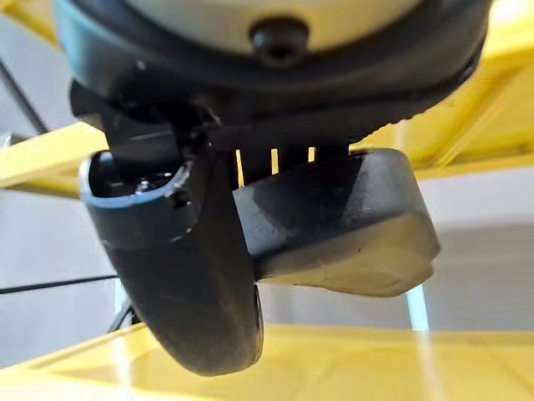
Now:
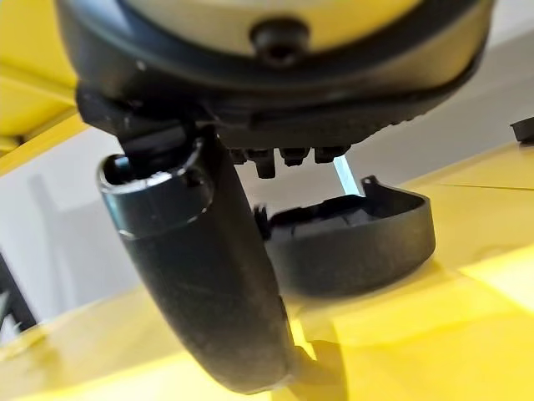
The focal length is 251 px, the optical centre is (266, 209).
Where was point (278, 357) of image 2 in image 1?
on the gripper
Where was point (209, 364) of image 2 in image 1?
on the gripper
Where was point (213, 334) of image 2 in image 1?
on the gripper
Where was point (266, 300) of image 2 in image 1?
on the gripper
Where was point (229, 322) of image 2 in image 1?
on the gripper
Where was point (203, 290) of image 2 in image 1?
on the gripper
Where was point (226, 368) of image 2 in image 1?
on the gripper
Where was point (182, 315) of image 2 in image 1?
on the gripper
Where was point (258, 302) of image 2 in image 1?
on the gripper
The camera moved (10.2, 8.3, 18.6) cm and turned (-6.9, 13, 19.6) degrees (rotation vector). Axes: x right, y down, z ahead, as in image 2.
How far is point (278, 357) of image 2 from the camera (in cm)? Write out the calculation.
Match in image 1: it moves with the camera, so can't triangulate
Estimated depth ≈ 8.5 cm
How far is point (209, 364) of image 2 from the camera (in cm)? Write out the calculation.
Match in image 1: it moves with the camera, so can't triangulate
Estimated depth ≈ 7.7 cm
